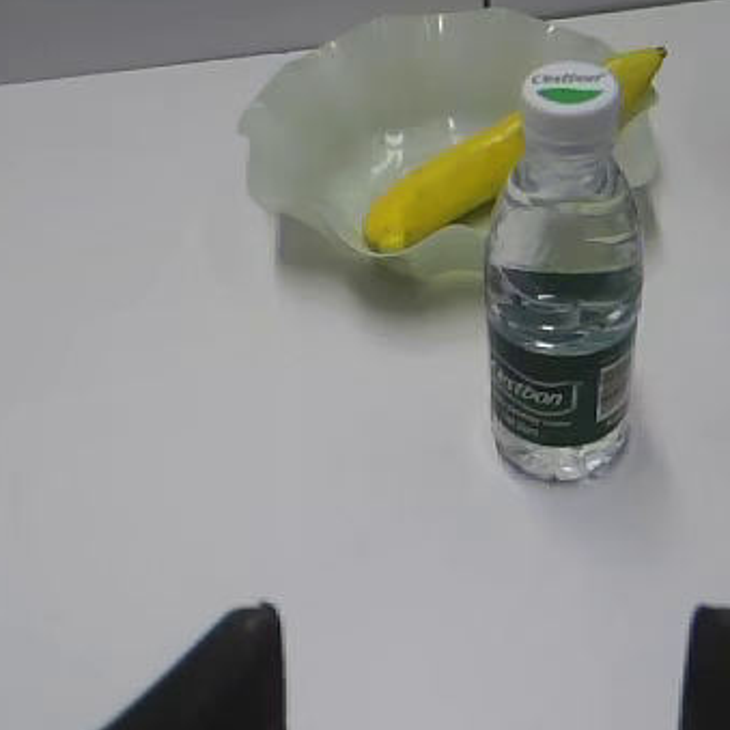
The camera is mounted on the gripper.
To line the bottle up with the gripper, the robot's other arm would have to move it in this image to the left.
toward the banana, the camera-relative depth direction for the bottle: farther
